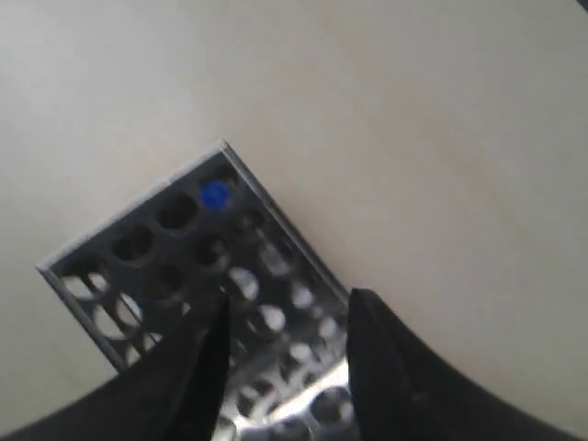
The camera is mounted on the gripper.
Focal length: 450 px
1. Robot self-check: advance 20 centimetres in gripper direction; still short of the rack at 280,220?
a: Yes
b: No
b
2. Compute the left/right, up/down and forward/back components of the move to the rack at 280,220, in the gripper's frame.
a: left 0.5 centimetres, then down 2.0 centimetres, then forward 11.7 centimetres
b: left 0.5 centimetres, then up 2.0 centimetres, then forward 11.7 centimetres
a
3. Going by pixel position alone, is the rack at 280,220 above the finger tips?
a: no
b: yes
b
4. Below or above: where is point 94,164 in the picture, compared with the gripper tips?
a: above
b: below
a
